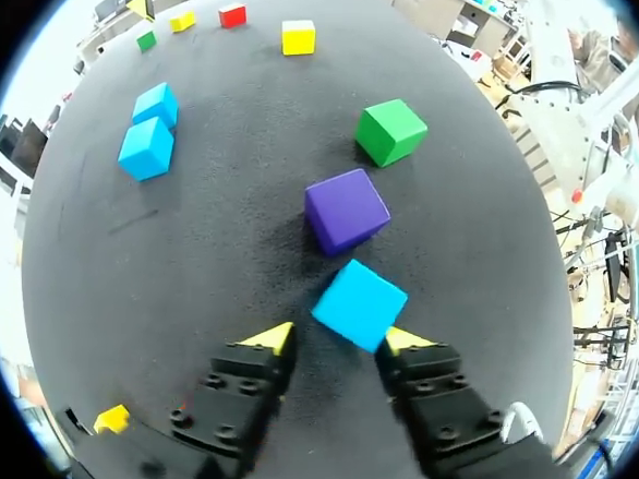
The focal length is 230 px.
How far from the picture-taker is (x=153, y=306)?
11.0 cm

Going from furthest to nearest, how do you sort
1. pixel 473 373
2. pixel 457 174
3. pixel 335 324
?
pixel 457 174 > pixel 473 373 > pixel 335 324

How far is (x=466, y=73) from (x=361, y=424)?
0.38 m

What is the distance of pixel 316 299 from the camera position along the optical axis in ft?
0.39

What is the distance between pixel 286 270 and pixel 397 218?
2.85 inches

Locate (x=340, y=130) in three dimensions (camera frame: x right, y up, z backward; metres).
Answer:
(0.014, 0.077, -0.148)

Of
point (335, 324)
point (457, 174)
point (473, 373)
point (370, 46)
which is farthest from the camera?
point (370, 46)

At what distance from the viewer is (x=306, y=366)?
0.360ft

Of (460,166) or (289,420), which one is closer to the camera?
(289,420)

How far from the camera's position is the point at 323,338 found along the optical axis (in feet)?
0.38

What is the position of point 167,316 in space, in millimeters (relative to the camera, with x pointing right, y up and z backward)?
(-92, -46, -110)

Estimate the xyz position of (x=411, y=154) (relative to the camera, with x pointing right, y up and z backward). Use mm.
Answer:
(65, 62, -148)

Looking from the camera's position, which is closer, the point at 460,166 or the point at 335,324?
the point at 335,324

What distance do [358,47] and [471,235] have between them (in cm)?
22.4

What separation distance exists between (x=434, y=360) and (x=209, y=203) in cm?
14.0

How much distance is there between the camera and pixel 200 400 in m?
0.05

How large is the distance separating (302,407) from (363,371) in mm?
41

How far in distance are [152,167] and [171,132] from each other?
42 mm

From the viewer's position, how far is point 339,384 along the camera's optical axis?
0.353 feet

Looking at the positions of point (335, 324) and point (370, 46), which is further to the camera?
point (370, 46)

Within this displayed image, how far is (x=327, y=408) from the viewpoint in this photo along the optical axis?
0.10 meters

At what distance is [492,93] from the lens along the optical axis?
4.338ft

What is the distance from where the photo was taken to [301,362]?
0.361ft
